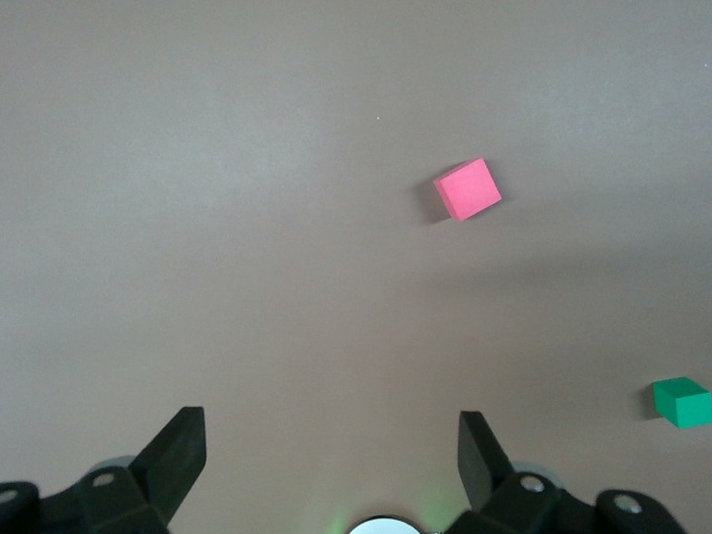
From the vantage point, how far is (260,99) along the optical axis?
58.7 centimetres

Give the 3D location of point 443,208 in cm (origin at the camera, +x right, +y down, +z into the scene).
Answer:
(11.9, -9.0, 61.1)

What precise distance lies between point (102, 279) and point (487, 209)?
578mm

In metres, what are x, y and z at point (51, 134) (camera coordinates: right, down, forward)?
(-0.434, -0.194, 0.602)

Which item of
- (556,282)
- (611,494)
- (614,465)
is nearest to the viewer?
(611,494)

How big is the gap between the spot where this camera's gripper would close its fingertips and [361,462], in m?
0.590

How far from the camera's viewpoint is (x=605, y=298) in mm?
633

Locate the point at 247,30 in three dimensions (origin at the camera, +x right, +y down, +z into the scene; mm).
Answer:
(-149, -321, 569)

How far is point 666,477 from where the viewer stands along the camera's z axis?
0.692 m

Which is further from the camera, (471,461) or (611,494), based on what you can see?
(471,461)

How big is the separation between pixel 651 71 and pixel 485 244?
310 millimetres

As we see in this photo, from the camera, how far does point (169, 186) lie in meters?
0.614

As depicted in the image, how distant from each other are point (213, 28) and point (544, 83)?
44.9 centimetres

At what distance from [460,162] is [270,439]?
51.9 cm

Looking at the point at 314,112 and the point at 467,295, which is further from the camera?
the point at 467,295

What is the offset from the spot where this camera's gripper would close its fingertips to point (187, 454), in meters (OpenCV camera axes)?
(-0.045, -0.004, -0.028)

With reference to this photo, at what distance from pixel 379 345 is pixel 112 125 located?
1.625ft

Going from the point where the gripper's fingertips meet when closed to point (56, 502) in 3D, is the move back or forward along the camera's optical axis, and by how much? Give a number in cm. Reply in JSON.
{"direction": "back", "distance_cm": 6.1}

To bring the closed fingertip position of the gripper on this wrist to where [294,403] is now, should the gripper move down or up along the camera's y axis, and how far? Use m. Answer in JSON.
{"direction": "down", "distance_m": 0.146}

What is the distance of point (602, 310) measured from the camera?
0.637 m

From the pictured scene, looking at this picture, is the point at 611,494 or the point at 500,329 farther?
the point at 500,329

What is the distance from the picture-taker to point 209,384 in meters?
0.678

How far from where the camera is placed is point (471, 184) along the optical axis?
0.546 meters

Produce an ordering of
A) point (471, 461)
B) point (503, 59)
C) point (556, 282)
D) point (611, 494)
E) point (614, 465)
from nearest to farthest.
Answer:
1. point (611, 494)
2. point (471, 461)
3. point (503, 59)
4. point (556, 282)
5. point (614, 465)

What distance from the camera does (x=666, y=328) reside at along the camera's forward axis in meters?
0.640

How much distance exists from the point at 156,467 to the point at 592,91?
25.88 inches

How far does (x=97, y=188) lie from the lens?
2.025 feet
